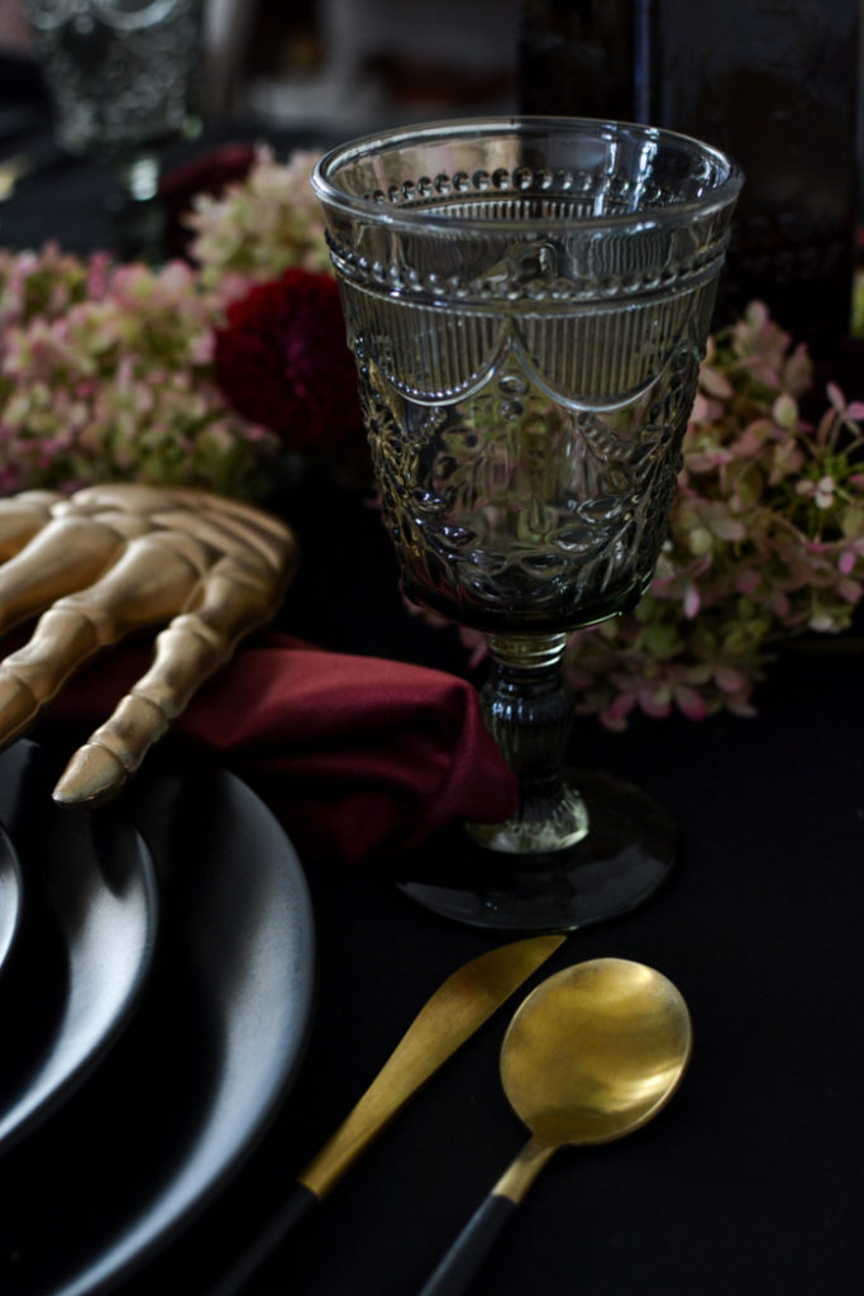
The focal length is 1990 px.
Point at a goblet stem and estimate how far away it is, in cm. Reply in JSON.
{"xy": [533, 746], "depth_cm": 43.4}
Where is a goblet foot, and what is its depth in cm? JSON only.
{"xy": [552, 873], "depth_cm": 43.1}
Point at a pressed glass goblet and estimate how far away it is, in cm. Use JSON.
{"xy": [528, 442], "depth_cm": 38.5}
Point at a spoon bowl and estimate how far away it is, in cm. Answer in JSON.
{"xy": [596, 1051], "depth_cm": 37.5}
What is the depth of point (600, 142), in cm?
41.5
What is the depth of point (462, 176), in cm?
42.7
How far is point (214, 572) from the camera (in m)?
0.464
